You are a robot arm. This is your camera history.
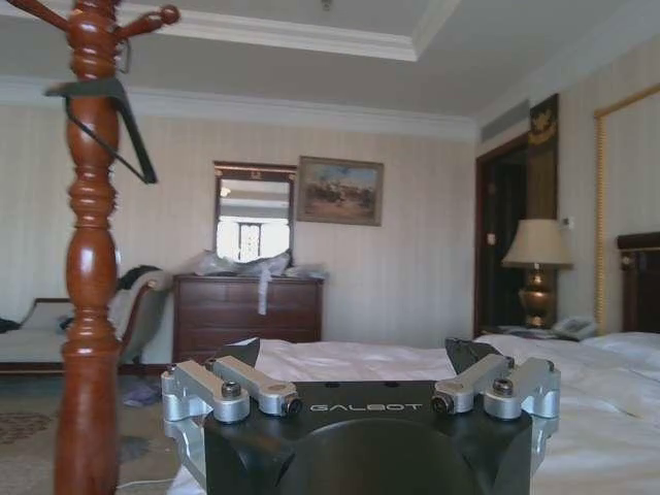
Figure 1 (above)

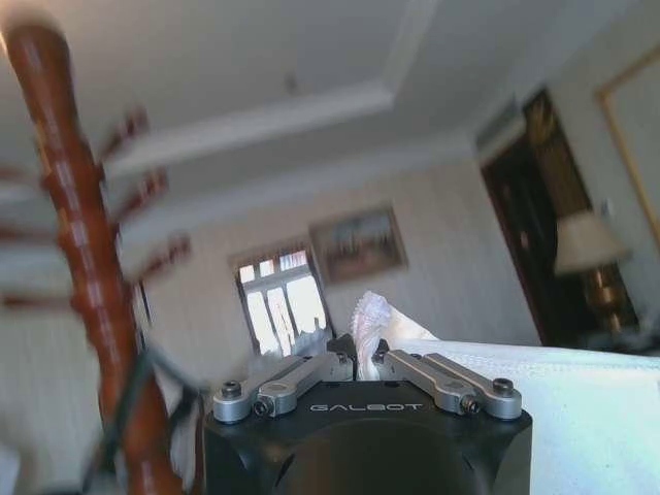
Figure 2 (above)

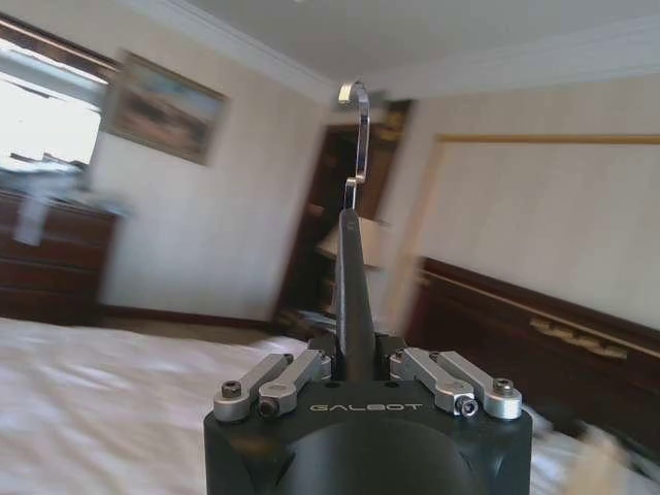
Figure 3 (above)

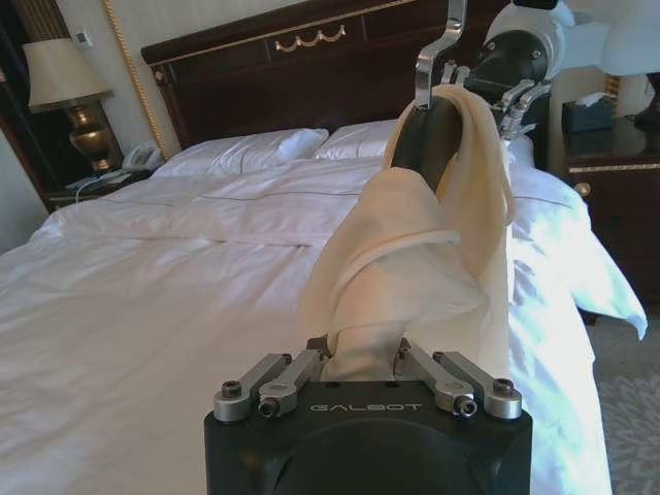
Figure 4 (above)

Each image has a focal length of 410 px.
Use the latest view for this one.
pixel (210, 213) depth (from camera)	118 centimeters.
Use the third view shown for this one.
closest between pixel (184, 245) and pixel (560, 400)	Pixel (560, 400).
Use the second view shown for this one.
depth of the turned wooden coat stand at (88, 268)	57 centimeters.
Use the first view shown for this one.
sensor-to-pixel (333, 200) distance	385 centimeters.
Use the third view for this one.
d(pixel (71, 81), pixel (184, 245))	143 centimeters.
